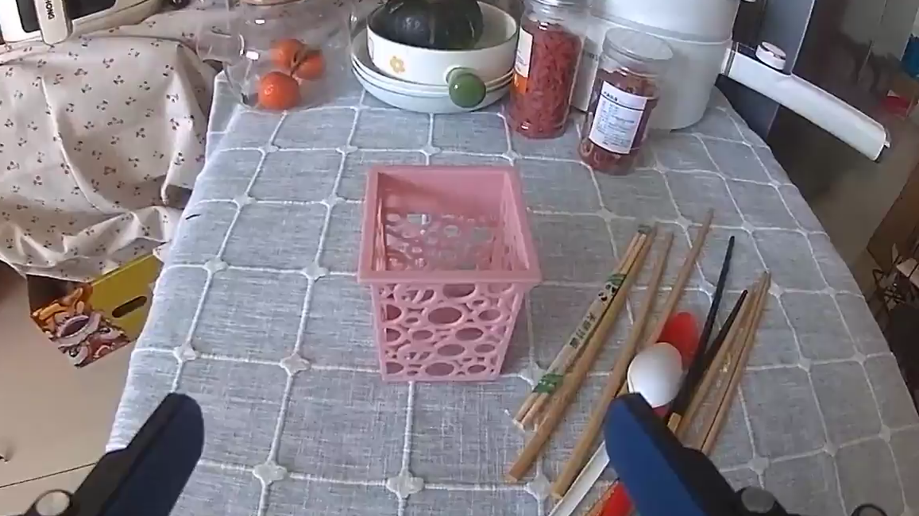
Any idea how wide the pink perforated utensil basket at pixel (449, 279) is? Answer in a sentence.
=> I'd say 7.6 centimeters.
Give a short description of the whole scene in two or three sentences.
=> A pink holder with round cut-outs stands in the middle of a table covered with a grey-blue cloth marked by white grid lines. Chopsticks and spoons lie in a loose bunch to its right. Behind it are orange fruits, a dark squash in a bowl, jars of reddish food and a white appliance with a handle, while two dark gripper fingers show at the bottom of the view.
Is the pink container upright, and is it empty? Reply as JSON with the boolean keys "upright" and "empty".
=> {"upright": true, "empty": true}
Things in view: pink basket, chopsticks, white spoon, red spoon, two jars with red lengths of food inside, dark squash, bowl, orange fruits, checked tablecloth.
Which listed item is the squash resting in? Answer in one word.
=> Bowl
